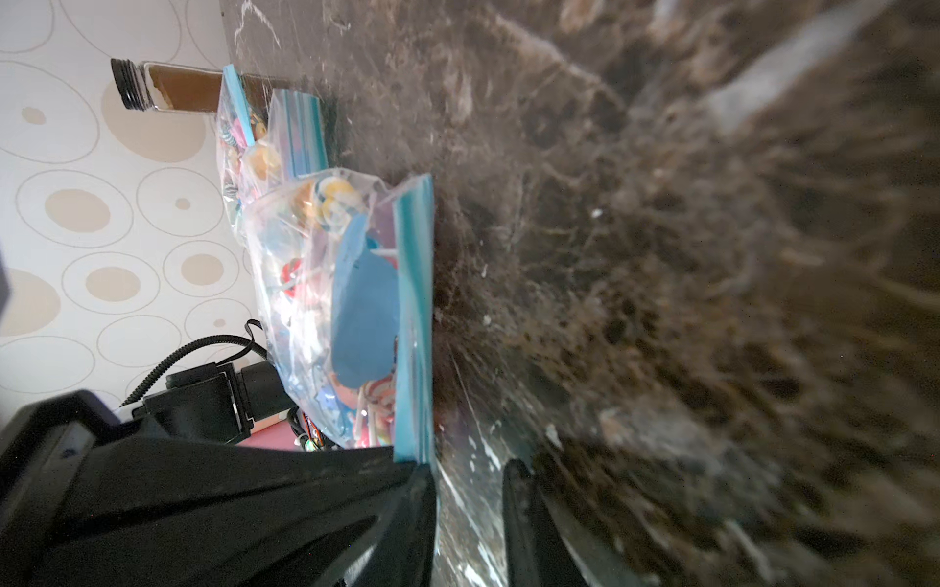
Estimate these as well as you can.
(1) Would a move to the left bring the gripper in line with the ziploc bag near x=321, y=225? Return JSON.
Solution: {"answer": true}
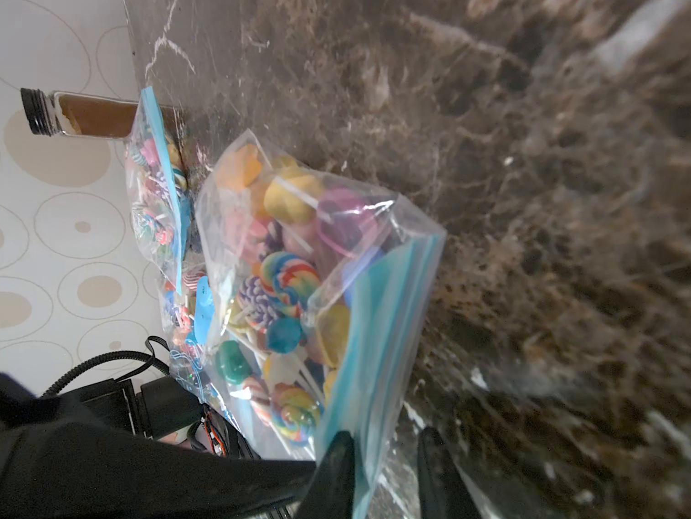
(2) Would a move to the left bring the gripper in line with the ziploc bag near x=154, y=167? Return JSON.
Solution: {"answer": true}
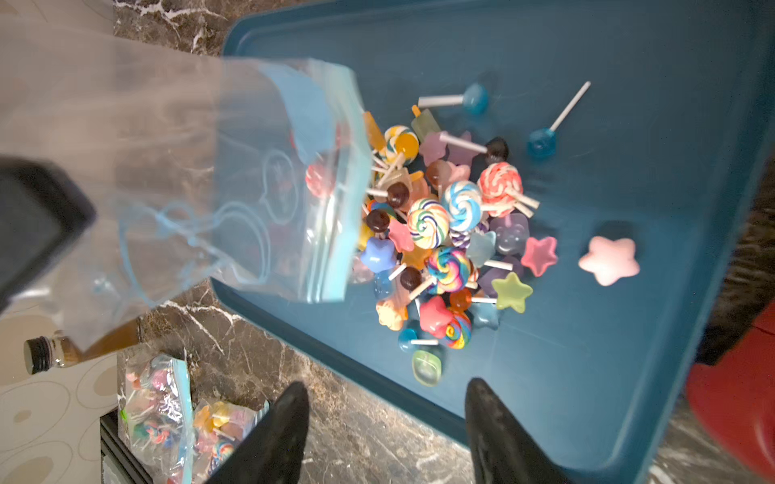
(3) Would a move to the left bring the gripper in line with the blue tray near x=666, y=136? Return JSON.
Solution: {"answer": false}
